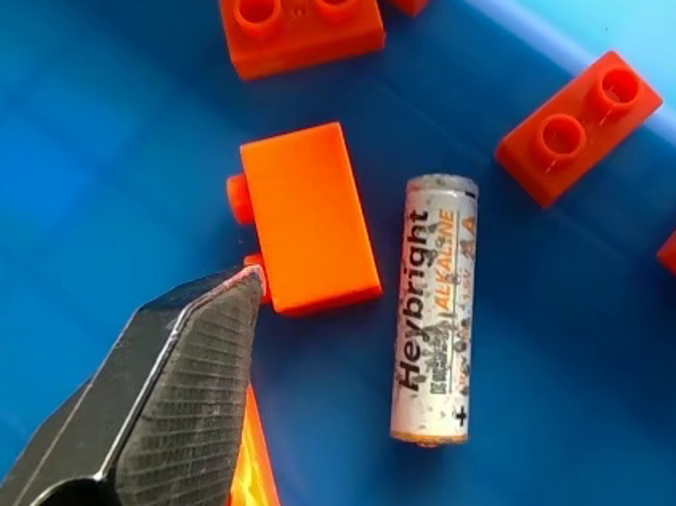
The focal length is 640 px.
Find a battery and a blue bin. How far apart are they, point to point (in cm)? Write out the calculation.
Battery: at (439, 221), depth ≈ 11.8 cm
Blue bin: at (80, 111), depth ≈ 13.7 cm
Gap in the image plane ≈ 8.1 cm
Depth gap = 13.7 - 11.8 = 1.9 cm
Distance = √(gap in the image plane² + depth gap²) = √(8.1² + 1.9²) = 8.3 cm
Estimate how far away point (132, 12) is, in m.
0.143
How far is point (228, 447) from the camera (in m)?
0.082
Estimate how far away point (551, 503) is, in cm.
12.0
